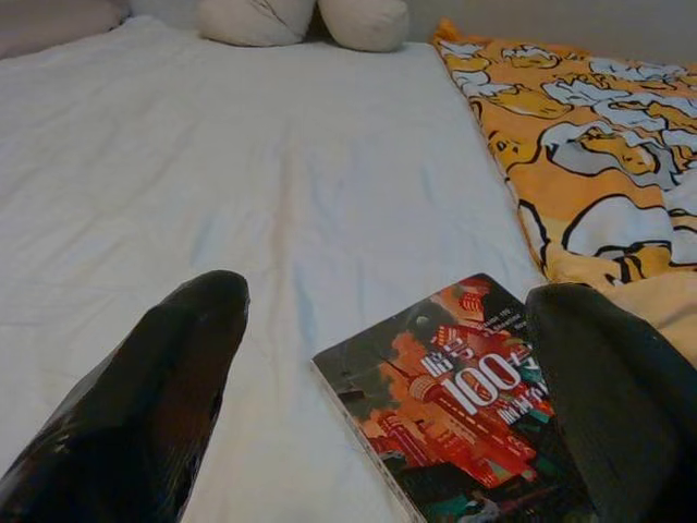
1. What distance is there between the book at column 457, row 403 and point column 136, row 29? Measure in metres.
1.087
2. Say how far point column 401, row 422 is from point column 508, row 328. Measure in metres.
0.097
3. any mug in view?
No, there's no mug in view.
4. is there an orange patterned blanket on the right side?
Yes, there is.
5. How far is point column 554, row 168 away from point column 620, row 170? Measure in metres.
0.065
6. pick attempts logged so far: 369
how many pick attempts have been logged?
369 pick attempts have been logged so far.
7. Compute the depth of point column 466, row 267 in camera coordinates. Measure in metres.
0.353
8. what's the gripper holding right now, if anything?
It isn't holding anything; the jaws are open.
